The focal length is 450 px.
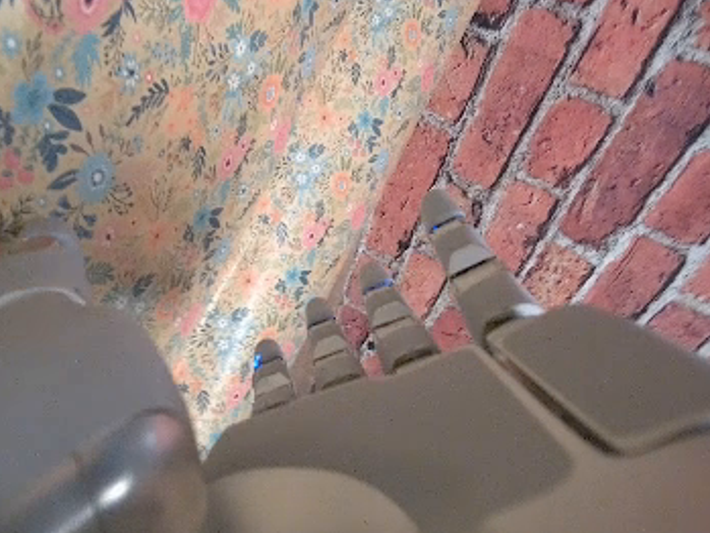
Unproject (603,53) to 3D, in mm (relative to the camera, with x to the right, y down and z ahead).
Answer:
(236, -191, 498)

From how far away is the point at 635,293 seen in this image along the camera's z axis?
585 millimetres

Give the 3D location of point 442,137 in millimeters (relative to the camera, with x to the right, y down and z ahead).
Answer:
(101, -144, 582)

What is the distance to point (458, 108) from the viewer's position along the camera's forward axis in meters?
0.564

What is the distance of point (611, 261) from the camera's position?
57.9 centimetres

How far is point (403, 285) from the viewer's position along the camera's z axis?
2.267 ft

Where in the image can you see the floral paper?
[125,80]

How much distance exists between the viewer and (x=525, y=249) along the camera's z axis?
606 mm

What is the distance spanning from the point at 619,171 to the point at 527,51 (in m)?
0.152

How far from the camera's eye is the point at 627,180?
1.763 feet

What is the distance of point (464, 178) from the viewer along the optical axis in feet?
1.952

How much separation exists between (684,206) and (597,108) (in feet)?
0.420

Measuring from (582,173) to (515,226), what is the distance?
8.6 centimetres

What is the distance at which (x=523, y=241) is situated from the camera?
1.976 ft
